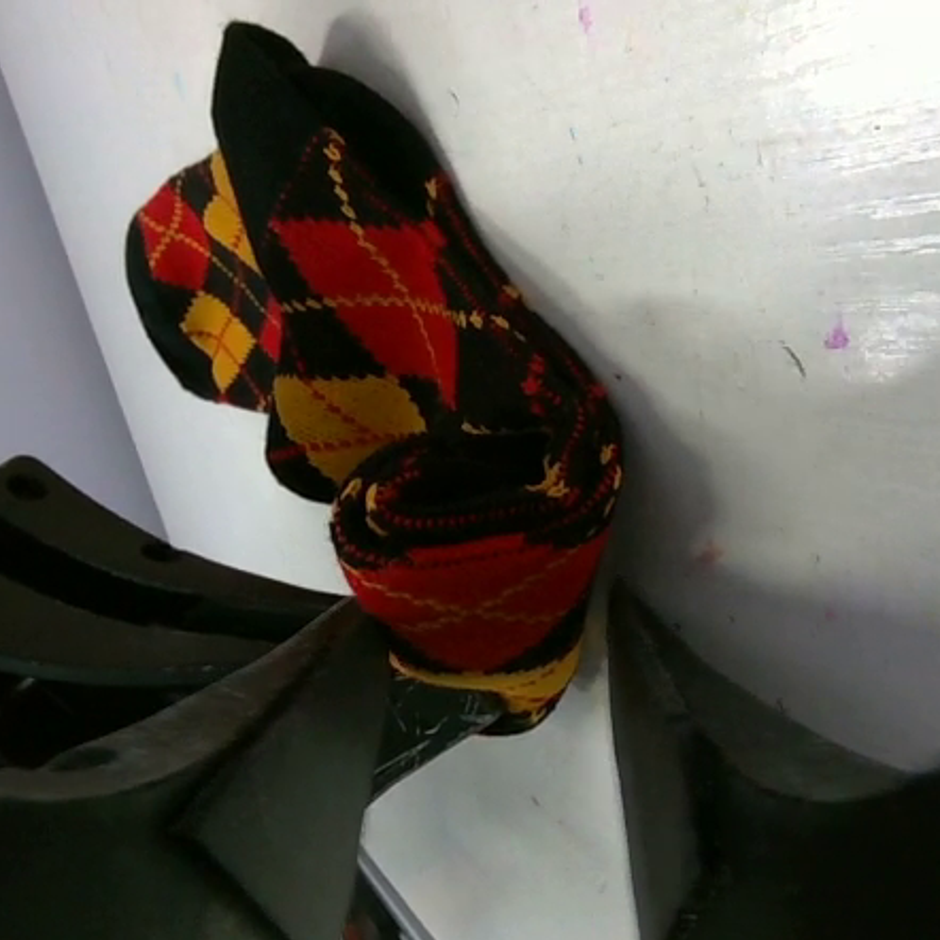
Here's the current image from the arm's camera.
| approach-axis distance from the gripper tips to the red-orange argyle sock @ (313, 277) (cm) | 5.1 |
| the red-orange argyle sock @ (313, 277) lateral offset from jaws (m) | 0.035 to the left |
